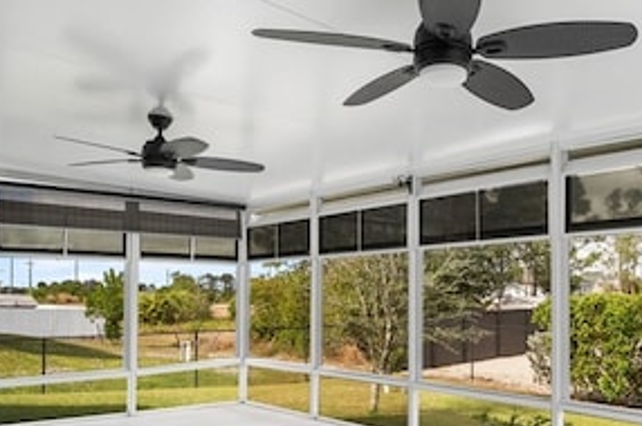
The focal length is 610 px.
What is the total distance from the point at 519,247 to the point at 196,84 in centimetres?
614

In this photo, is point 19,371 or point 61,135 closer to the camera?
point 61,135

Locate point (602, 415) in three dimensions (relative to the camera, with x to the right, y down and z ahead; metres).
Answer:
(2.21, 1.59, 4.38)

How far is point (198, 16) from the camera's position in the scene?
10.8 feet

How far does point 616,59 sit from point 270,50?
1938mm

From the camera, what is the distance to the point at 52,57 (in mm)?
3958

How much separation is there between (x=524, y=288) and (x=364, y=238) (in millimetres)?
3528

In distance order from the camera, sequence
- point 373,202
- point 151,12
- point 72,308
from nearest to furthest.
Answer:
point 151,12, point 373,202, point 72,308

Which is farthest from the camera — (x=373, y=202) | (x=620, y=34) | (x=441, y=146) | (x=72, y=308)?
(x=72, y=308)

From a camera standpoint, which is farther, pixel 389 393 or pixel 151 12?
pixel 389 393

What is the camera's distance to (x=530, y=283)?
9016 mm

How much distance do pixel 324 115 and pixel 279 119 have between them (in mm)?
380

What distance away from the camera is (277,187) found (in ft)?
25.8

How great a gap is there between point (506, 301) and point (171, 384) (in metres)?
5.55

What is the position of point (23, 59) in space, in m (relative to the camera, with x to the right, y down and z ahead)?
(-1.67, -0.85, 4.04)

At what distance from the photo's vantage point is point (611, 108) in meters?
4.24

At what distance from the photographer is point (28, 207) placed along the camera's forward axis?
7.36 m

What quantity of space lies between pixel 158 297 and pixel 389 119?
4.83 metres

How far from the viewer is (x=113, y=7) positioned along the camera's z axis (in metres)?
3.27

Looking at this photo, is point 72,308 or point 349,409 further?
point 349,409

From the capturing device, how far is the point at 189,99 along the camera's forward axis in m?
4.63

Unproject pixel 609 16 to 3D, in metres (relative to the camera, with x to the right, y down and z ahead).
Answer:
(1.39, -0.93, 2.92)

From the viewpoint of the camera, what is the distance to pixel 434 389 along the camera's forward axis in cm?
579
